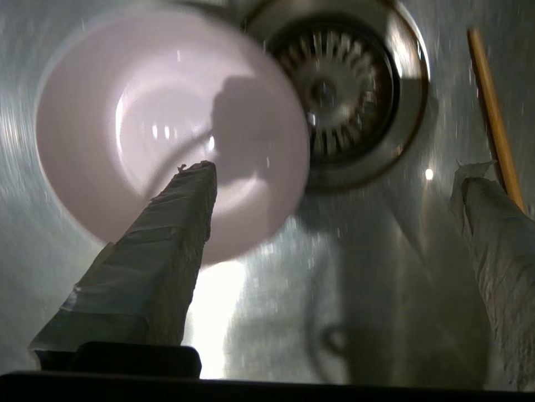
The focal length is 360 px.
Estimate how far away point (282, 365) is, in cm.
26.0
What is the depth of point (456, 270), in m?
0.253
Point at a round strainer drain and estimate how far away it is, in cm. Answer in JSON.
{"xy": [332, 59], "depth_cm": 21.3}
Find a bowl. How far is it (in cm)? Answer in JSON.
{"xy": [166, 94], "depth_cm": 21.0}
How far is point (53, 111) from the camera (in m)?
0.171
